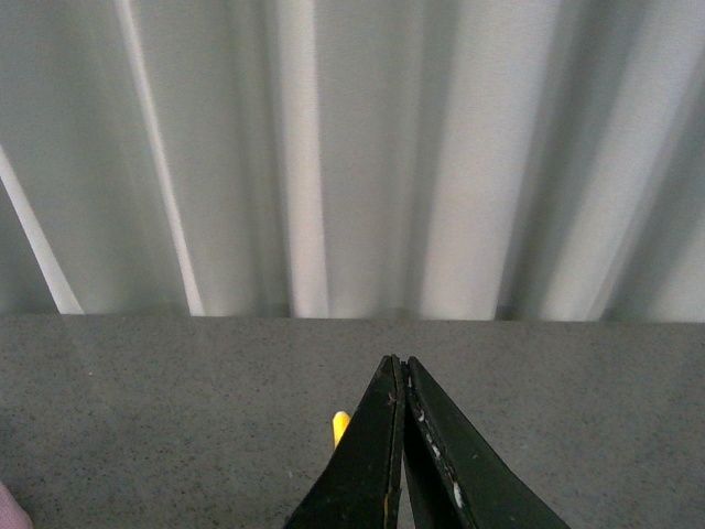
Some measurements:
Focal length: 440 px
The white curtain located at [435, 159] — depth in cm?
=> 45.6
